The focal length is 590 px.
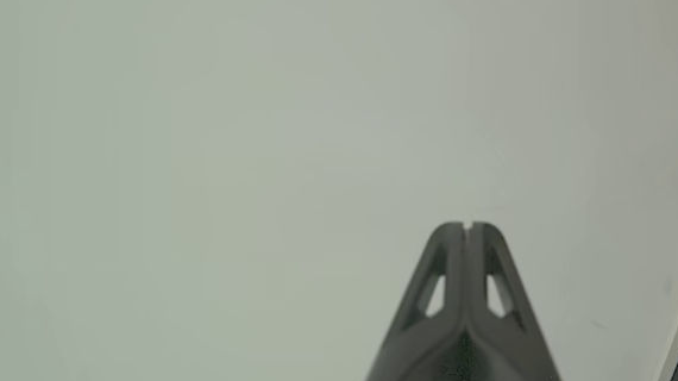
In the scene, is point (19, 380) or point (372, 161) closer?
point (372, 161)

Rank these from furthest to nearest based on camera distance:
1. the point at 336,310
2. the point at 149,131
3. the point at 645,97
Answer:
the point at 336,310 → the point at 149,131 → the point at 645,97

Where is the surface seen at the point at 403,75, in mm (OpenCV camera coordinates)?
(76, -137, 694)

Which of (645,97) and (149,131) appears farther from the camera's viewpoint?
(149,131)

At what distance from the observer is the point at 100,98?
0.761 meters

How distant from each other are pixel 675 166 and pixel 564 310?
27.6 cm

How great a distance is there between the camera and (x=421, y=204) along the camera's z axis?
776 millimetres

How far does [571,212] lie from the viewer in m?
0.753

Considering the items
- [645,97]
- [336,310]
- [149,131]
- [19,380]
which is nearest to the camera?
[645,97]

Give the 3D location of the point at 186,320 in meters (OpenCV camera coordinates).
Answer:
(-0.220, 0.193, 0.926)

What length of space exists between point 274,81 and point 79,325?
50.2 centimetres

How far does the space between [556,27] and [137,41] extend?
1.553 feet

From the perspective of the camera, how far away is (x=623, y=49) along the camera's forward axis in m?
0.636

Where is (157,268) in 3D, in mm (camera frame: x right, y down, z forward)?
(-246, 109, 882)

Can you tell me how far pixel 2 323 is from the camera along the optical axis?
3.169ft

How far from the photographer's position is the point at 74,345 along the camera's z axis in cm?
97.5

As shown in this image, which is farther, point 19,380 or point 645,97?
point 19,380

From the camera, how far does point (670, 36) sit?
24.38 inches

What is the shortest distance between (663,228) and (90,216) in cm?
77.5

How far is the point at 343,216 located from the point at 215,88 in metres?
0.222

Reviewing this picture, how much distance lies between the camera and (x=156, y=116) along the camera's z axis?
30.08 inches

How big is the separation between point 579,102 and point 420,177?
0.737 ft

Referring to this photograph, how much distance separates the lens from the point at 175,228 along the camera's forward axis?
2.766 ft
